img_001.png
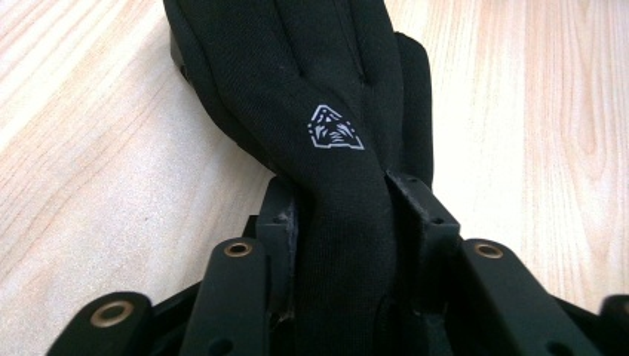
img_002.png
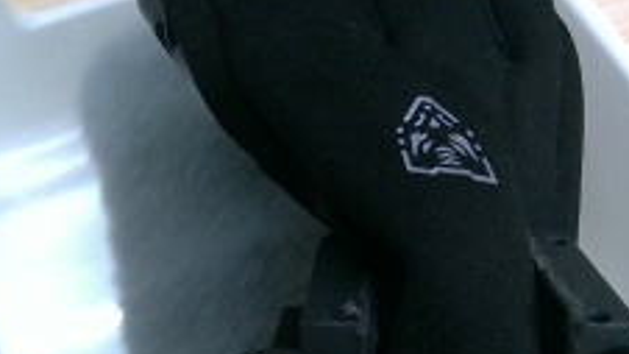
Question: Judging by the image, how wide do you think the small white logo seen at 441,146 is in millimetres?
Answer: 13

